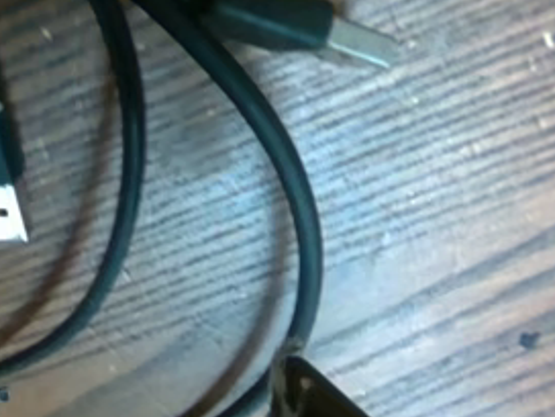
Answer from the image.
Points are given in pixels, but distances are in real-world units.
Estimate the distance that separates the spot at x=107, y=313 and the spot at x=460, y=371. Answer: roughly 7.8cm
How distant is the spot at x=233, y=197 from the spot at x=331, y=152? Answer: About 1.9cm.
which one is more distant the spot at x=460, y=371 or the spot at x=327, y=260 Answer: The spot at x=460, y=371 is the farther one.
what depth is the spot at x=331, y=152 at Answer: About 11.7cm.
What's the distance to the spot at x=54, y=246 from the camera position? Answer: I'd say 11.8cm.
How far is the spot at x=54, y=246 to the spot at x=327, y=260? Answer: I'd say 5.2cm.
is the spot at x=233, y=197 closer than 30cm to the camera
Yes or no? Answer: Yes
